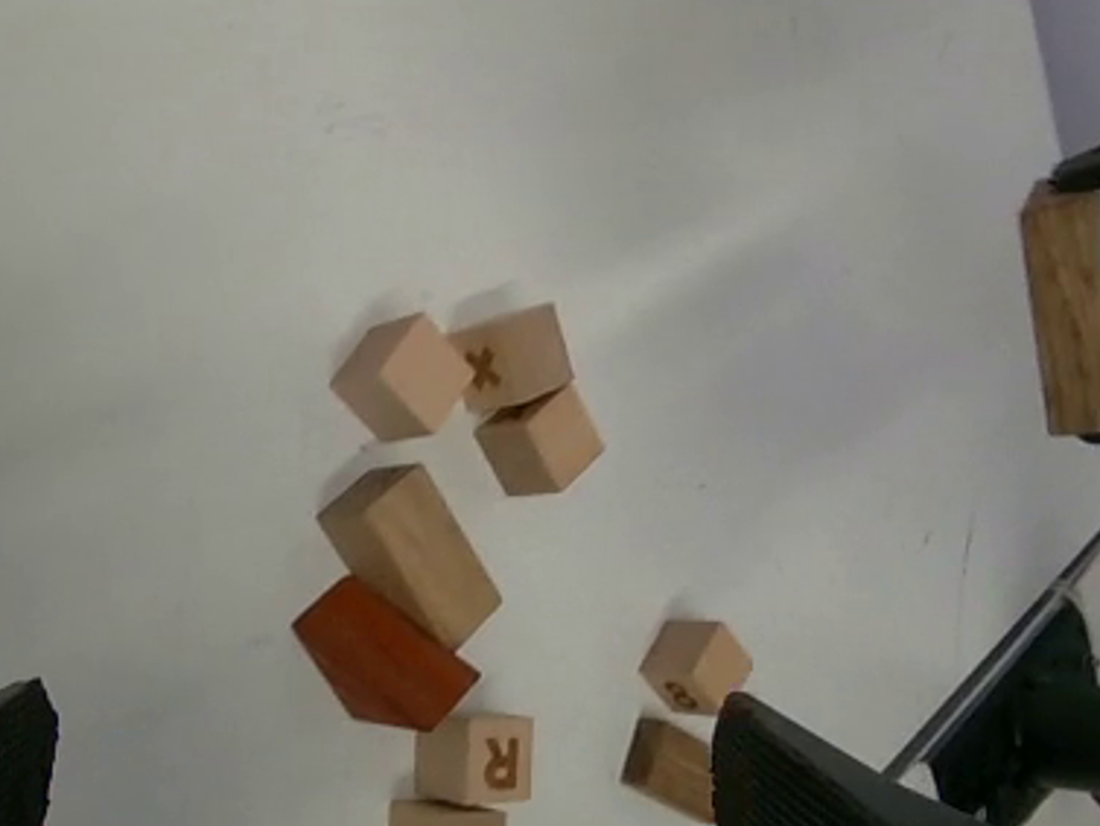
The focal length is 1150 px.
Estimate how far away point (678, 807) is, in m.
0.48
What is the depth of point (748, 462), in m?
0.53
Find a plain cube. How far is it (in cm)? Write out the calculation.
Pixel: (404, 377)
Edge pixels: (364, 335), (442, 422)
Span in pixels = √((442 - 364)² + (422 - 335)²) = 117 px
Physical span ≈ 4.1 cm
Depth = focal length · physical span / span in pixels = 1150 · 4.1 / 117 = 40.3 cm
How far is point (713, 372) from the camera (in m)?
0.52
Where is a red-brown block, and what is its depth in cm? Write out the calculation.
Pixel: (383, 666)
Edge pixels: (308, 610), (446, 717)
Span in pixels = √((446 - 308)² + (717 - 610)²) = 175 px
Physical span ≈ 5.8 cm
Depth = focal length · physical span / span in pixels = 1150 · 5.8 / 175 = 38.1 cm
